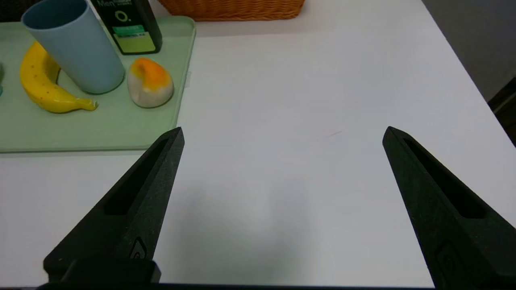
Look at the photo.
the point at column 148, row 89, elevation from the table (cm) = 3.5
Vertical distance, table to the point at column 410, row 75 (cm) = 0.0
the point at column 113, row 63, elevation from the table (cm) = 3.5
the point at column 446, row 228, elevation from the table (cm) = 18.4
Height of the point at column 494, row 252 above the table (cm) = 19.3
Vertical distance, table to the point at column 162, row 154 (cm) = 17.8
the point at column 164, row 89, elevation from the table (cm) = 2.9
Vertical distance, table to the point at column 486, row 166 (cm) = 0.0
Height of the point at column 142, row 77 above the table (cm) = 4.2
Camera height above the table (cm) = 26.1
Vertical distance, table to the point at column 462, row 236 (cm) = 18.9
